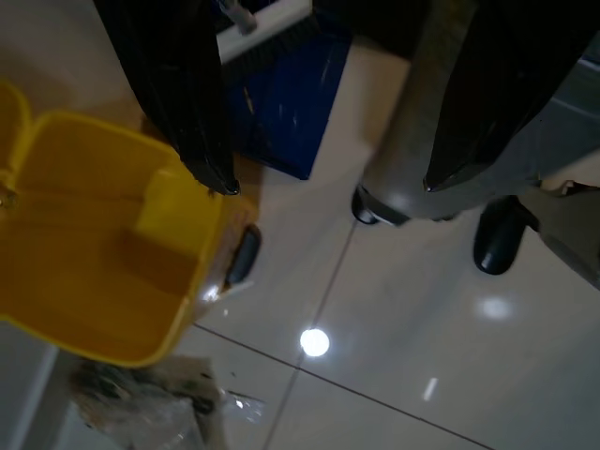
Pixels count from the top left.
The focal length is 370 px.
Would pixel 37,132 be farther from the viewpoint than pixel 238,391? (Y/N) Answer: N
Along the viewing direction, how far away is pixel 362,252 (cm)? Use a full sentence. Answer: The depth of pixel 362,252 is 65.8 centimeters.
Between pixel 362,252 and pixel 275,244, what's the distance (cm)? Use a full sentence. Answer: The straight-line distance between pixel 362,252 and pixel 275,244 is 15.6 centimeters.
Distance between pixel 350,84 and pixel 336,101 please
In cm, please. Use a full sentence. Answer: The straight-line distance between pixel 350,84 and pixel 336,101 is 3.9 centimeters.
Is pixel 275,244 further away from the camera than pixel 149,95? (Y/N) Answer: Y
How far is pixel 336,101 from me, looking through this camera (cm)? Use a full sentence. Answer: The z-distance from the camera to pixel 336,101 is 65.5 centimeters.
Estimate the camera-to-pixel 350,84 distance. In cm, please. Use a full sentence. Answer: In this image, the depth of pixel 350,84 is roughly 65.4 centimeters.
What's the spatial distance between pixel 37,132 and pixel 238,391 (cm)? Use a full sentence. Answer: The vector from pixel 37,132 to pixel 238,391 has a length of 52.1 centimeters.
